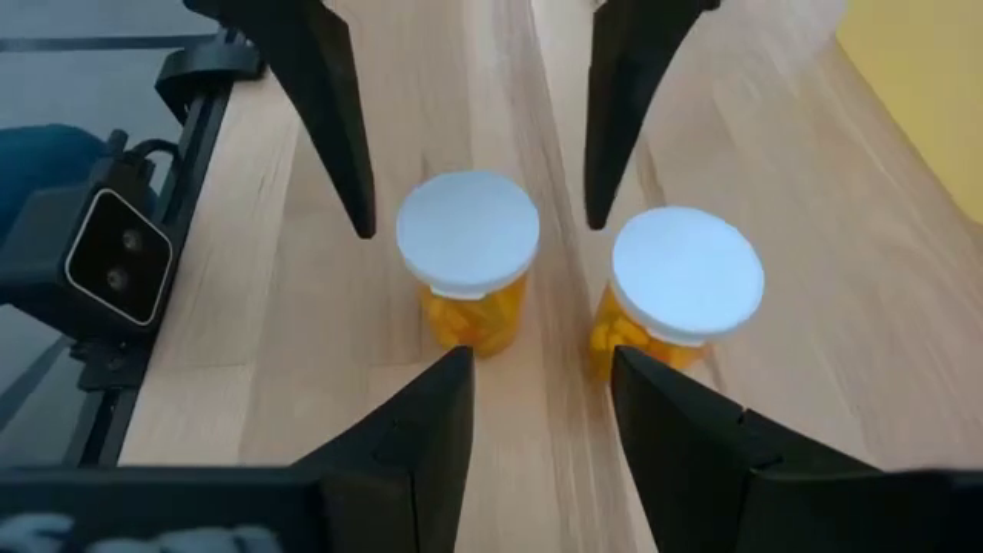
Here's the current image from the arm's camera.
need width of the white cap seen at (469, 215)
Answer in inches. Number only. Answer: 1.7
